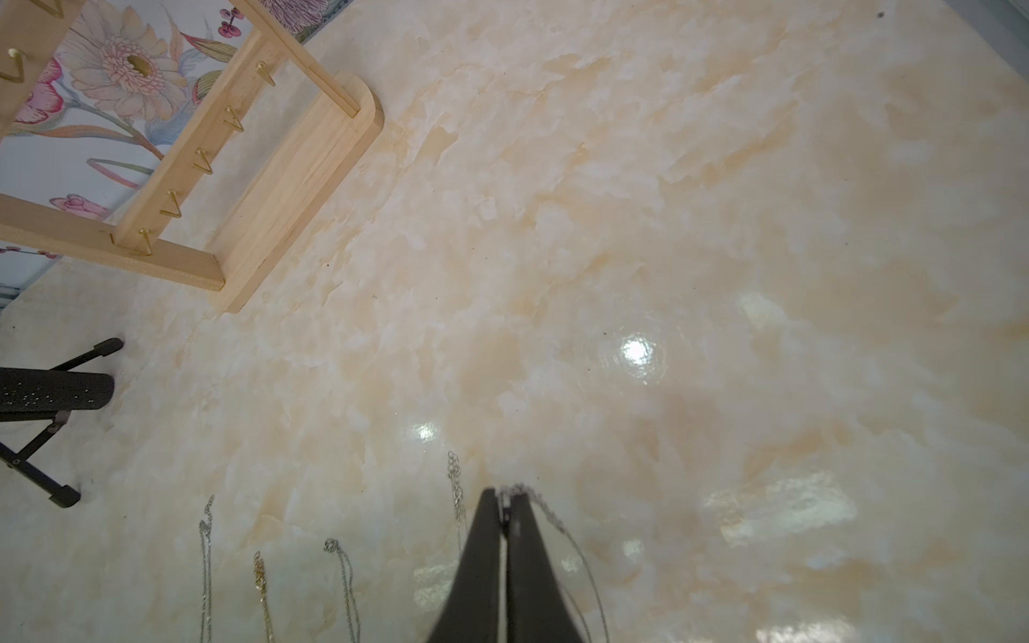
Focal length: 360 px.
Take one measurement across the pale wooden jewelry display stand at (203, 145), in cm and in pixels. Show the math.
True size ≈ 21.9 cm
Edge pixels: (110, 264), (291, 35)
Size in the image = sqrt((291 - 110)^2 + (264 - 35)^2) = 292 px
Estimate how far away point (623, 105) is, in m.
0.24
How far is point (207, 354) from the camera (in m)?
0.36
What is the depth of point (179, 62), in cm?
40.7
